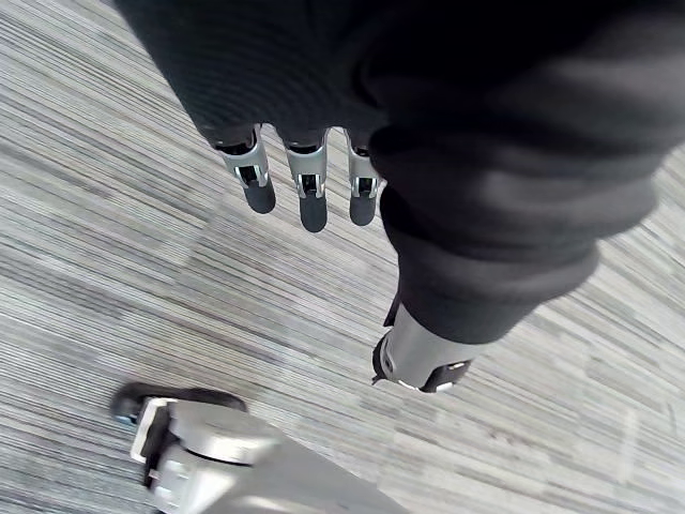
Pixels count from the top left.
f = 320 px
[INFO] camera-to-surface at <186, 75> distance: 7 centimetres.
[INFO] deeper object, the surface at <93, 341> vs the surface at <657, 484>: The surface at <657, 484>.
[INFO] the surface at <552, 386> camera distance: 79 centimetres.
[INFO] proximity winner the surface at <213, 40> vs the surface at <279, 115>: The surface at <213, 40>.
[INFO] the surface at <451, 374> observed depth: 13 centimetres.
